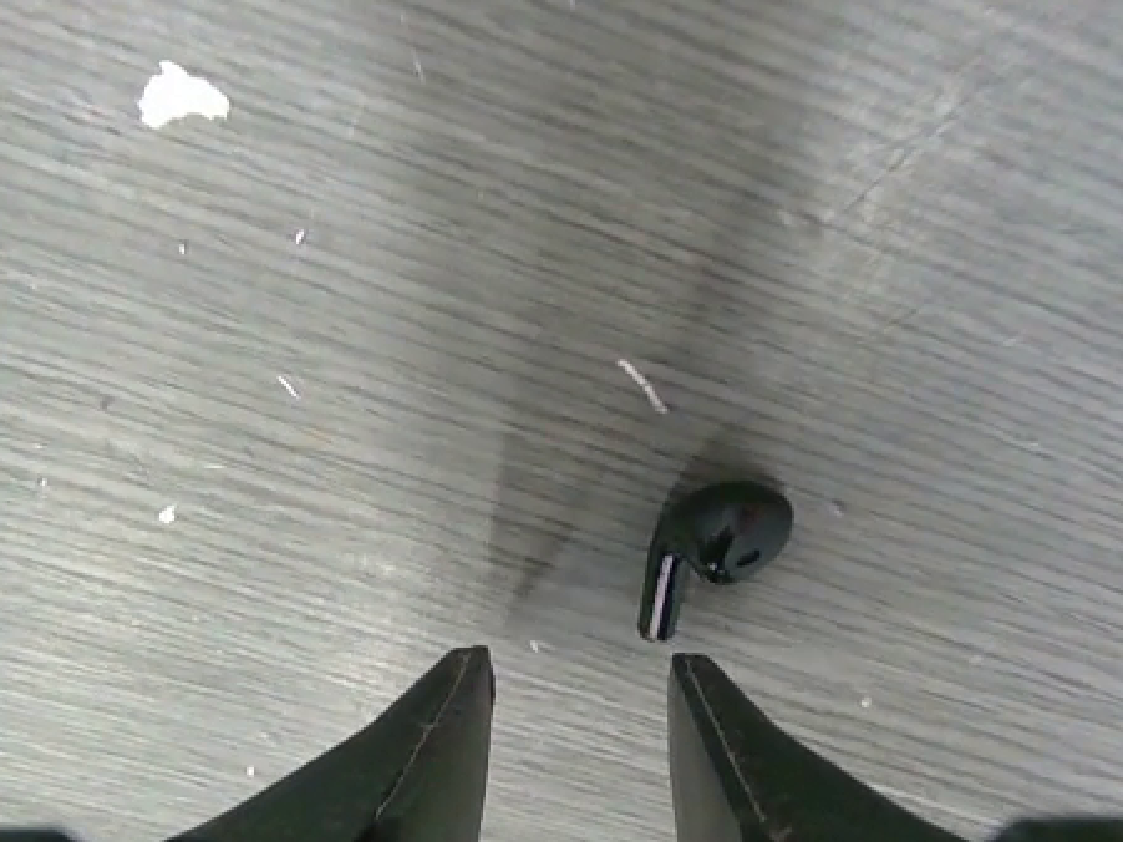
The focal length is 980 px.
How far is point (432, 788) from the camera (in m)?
0.096
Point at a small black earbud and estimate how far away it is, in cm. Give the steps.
Pixel: (723, 531)
Edge pixels: (670, 509), (727, 585)
Apparent size = √((727 - 670)² + (585 - 509)²) = 95 px
Real size ≈ 1.4 cm
Distance from the camera = focal length × real size / apparent size = 980 × 1.4 / 95 = 14.4 cm
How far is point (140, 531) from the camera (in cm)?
15.3
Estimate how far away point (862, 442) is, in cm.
13.4
